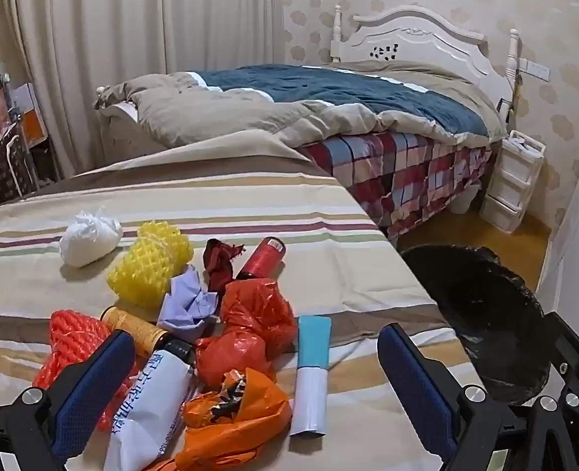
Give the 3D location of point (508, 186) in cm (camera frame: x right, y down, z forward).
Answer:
(130.9, -29.3, 146.2)

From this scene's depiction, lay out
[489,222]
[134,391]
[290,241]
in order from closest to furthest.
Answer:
[134,391] → [290,241] → [489,222]

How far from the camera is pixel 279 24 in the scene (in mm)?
2138

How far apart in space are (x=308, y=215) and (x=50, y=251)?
0.290m

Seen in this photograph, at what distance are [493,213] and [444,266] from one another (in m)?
1.543

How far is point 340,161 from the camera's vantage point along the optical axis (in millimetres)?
630

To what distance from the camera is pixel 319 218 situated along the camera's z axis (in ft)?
1.083

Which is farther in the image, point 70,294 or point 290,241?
point 290,241

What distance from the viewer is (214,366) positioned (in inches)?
6.09

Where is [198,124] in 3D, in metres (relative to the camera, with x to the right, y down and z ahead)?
(-0.170, -0.216, 0.544)

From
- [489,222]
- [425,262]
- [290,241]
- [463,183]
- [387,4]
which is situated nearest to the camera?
[290,241]

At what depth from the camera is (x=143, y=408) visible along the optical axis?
0.128 m

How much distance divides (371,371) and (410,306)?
72mm

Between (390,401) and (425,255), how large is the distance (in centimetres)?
30.2

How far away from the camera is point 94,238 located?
23.3cm

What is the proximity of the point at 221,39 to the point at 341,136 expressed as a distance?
1.851 m

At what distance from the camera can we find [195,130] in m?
0.538

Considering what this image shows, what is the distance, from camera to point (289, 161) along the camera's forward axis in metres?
0.430

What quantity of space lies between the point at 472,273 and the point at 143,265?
0.458 m

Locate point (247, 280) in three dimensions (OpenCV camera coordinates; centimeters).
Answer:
(-2.6, 2.8, 19.0)

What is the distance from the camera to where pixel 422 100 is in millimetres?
1101

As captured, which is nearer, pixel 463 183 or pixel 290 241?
pixel 290 241

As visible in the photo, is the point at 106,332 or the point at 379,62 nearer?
the point at 106,332
